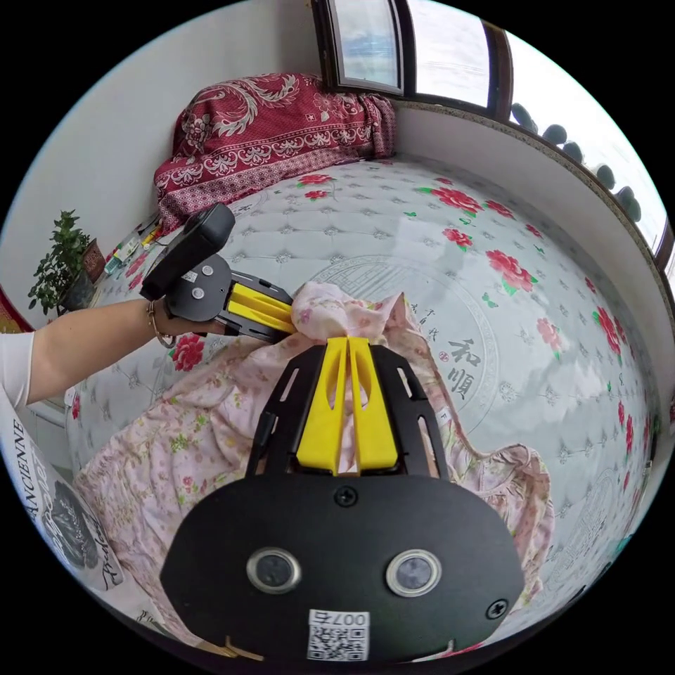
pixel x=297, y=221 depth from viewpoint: 46 centimeters
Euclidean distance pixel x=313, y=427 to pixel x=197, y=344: 34 centimeters
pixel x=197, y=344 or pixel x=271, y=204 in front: pixel x=197, y=344
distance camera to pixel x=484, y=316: 30 centimeters
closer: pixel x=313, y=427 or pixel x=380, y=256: pixel x=313, y=427
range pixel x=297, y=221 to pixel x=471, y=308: 47 centimeters
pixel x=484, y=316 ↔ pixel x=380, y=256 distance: 23 centimeters
